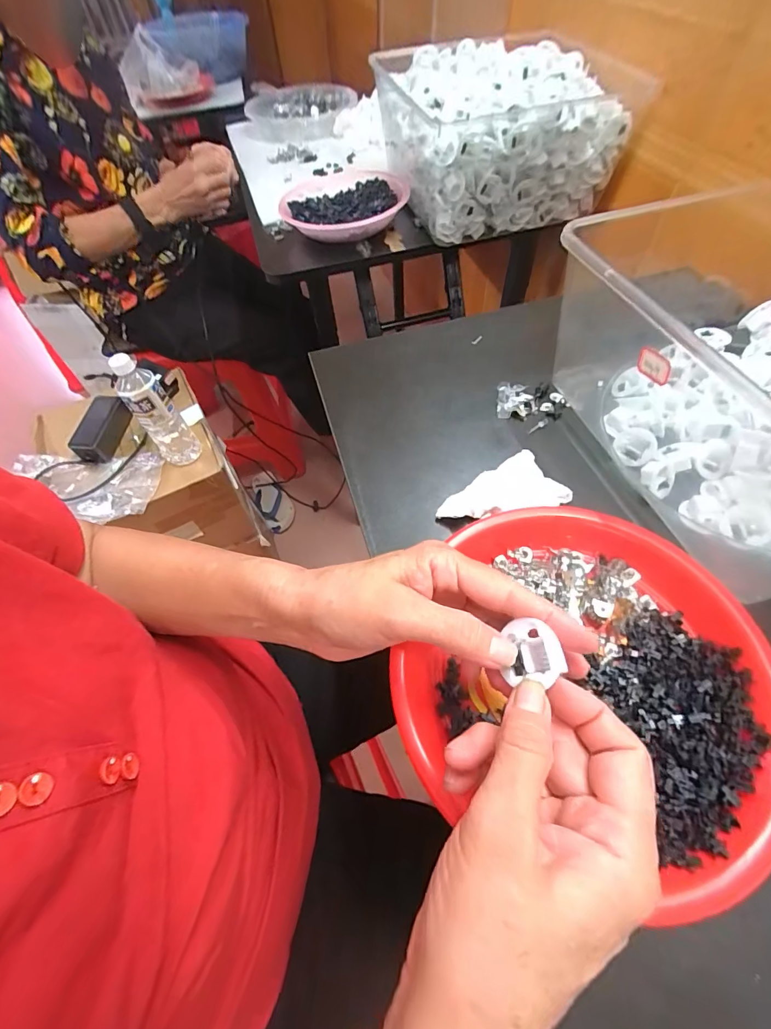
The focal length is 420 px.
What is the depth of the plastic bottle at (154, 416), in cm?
69.8
